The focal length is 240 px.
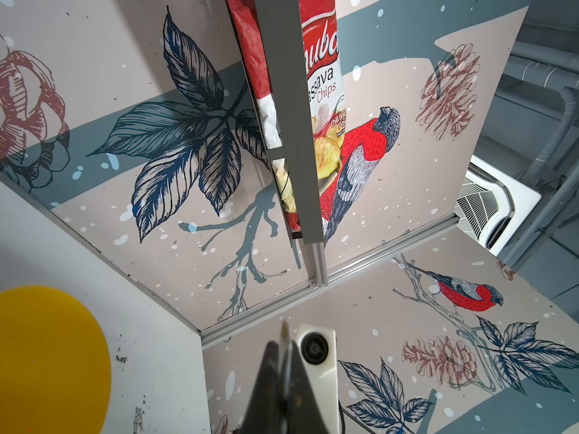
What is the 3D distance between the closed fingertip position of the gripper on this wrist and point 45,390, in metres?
0.114

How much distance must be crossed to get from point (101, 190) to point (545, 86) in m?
2.249

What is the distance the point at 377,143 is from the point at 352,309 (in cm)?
47.2

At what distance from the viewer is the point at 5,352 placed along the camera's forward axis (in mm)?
101

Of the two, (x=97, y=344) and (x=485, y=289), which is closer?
(x=97, y=344)

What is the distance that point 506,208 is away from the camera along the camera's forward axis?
1971 mm

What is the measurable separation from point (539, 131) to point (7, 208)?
2624 millimetres

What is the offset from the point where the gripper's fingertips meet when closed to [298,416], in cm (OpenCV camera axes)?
(0.7, -0.2, -3.3)

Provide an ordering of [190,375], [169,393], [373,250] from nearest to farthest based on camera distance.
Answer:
1. [169,393]
2. [190,375]
3. [373,250]

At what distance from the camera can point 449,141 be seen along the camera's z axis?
0.667 meters

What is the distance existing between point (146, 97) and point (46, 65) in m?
0.107

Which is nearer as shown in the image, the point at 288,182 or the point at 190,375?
the point at 288,182

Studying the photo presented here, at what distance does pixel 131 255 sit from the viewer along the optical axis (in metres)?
0.496

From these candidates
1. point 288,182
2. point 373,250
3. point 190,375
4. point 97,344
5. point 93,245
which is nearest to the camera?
point 97,344

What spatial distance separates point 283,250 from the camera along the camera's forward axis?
0.693 meters

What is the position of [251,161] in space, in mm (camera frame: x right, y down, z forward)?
(-76, -103, 477)

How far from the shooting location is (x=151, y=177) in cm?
41.8

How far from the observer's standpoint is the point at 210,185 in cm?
47.6

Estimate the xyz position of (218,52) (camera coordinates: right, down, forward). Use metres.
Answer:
(-0.103, -0.223, 0.343)

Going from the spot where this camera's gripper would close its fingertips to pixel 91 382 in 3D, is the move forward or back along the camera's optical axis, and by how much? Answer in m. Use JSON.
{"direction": "forward", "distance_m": 0.041}

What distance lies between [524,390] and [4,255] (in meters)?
0.978

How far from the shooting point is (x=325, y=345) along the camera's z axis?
0.204 metres

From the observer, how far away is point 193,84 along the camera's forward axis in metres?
0.356

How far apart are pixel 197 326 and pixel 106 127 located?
23.76 inches

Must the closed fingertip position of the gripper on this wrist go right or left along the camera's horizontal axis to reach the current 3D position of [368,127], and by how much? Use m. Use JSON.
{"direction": "right", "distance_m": 0.177}

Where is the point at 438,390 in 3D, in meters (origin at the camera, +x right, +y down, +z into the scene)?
(0.359, 0.392, 0.615)

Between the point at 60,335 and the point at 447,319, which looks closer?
the point at 60,335
